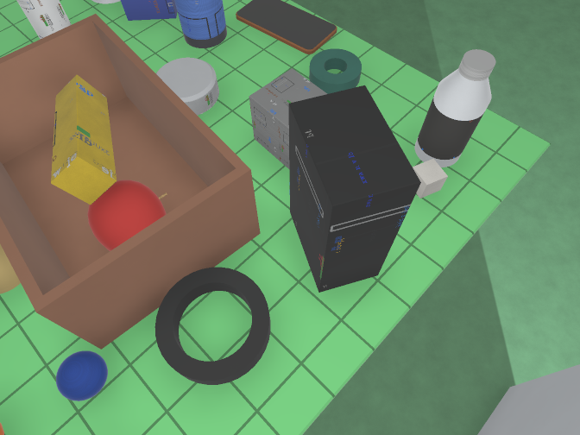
### Of the box at [346, 185] and the block at [430, 178], which is a longer way from the camera?
The block.

### Can you tell if the spot at pixel [231, 176] is closer to the camera than the spot at pixel [462, 344]?
Yes.

### What is the depth value of the spot at pixel [233, 243], in centimetres?
44 cm.

### What's the extra depth of the spot at pixel [30, 34] beyond the spot at pixel [155, 230], in centimetres?
32 cm.

### the depth at the spot at pixel [204, 413], in centimetres?
37 cm.

### Quick one: depth of the spot at pixel [113, 130], in centimetres?
54 cm.

### Estimate how far the box at [346, 185] lies from the block at [430, 178] in the physical scene. Answer in centimetres.
21 cm.

